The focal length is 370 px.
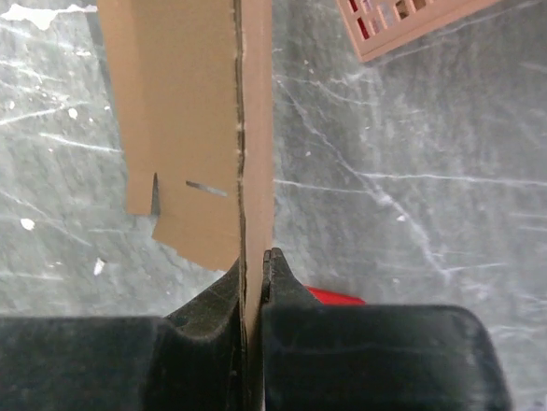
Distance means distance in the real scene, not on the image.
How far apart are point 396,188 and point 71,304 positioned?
14.26 inches

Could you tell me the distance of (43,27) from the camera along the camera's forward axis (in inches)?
12.29

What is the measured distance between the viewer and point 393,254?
437mm

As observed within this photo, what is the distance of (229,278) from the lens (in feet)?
0.348

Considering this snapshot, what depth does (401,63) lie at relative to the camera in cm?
40.7

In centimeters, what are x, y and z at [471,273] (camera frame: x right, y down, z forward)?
(26.1, 8.9, 47.5)

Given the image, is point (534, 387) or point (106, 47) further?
point (534, 387)

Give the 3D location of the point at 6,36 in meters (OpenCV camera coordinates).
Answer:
(-0.222, -0.140, 0.306)

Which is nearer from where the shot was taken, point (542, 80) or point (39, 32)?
point (39, 32)

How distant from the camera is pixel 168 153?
0.318m

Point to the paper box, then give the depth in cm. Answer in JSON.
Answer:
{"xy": [191, 119], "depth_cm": 28.7}

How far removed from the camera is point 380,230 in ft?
1.403

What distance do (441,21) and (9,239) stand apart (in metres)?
0.401

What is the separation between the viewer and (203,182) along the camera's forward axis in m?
0.304

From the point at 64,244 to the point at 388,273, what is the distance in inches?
13.75

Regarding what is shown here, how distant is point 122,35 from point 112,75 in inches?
1.49

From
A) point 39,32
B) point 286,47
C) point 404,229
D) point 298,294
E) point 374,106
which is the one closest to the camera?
point 298,294

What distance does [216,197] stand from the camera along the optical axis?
0.299m
